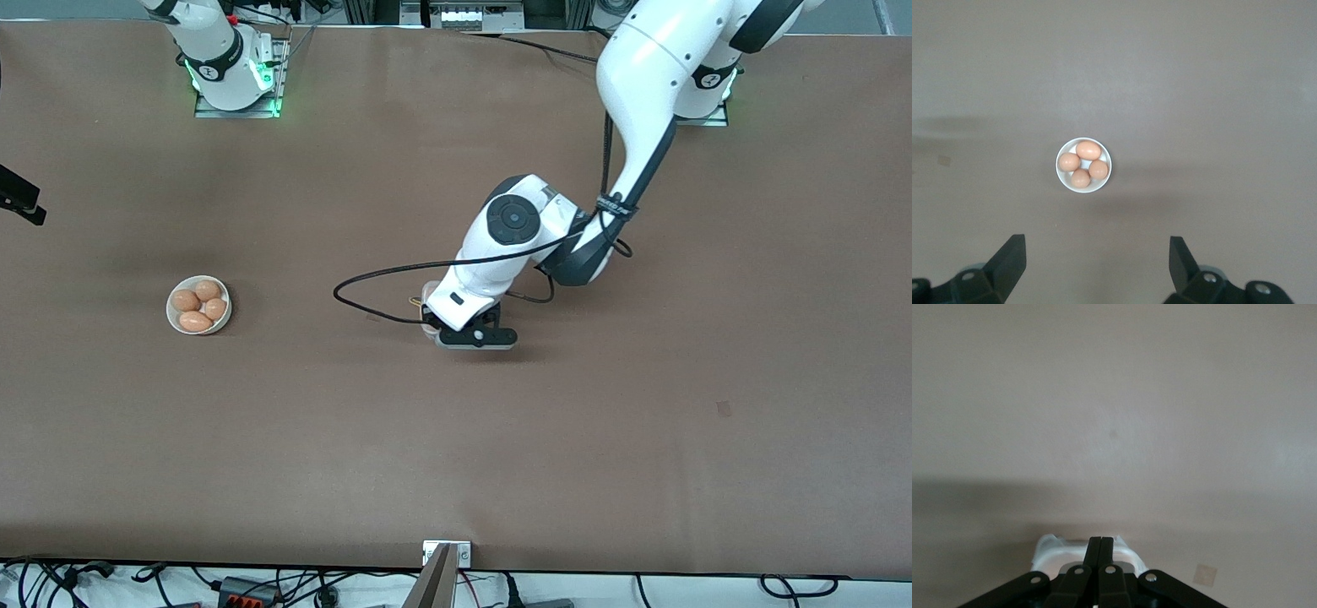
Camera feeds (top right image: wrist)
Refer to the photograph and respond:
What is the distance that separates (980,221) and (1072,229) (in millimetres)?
224

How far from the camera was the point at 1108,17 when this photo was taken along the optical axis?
535mm

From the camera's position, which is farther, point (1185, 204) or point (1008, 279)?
point (1185, 204)

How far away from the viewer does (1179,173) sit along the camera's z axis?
57.5 centimetres

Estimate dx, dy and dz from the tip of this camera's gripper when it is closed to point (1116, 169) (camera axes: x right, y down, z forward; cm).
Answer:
(1.2, -2.1, 41.0)

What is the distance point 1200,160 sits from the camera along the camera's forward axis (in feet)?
1.874

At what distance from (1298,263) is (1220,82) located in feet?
1.582

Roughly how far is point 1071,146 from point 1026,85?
0.566 feet

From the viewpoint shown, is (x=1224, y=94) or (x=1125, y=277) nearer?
(x=1224, y=94)

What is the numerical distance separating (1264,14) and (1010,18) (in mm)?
559

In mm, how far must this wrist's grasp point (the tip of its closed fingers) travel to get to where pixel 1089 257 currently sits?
481

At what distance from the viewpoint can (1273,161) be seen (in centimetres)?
57.2

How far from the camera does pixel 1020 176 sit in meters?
0.576

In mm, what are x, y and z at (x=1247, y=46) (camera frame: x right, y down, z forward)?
(292, -237, 541)

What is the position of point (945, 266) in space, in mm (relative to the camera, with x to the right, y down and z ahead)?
(-423, 283, 602)

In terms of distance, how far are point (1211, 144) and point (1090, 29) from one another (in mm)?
378

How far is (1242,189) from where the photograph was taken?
1.901ft

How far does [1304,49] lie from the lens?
1.777ft

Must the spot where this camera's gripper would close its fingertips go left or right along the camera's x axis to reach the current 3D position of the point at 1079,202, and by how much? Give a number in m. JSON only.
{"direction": "left", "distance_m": 0.077}

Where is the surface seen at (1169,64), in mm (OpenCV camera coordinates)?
(120, -198, 546)

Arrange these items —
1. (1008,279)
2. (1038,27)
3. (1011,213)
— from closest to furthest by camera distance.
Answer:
(1008,279)
(1038,27)
(1011,213)

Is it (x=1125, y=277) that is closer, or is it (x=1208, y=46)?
(x=1208, y=46)

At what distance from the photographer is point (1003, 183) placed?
1.898 feet

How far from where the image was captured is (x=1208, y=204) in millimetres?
583

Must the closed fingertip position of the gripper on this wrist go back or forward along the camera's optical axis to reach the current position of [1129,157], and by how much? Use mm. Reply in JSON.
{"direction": "forward", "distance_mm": 407}

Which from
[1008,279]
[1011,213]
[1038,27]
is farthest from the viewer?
[1011,213]

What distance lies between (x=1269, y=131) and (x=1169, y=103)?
0.244m
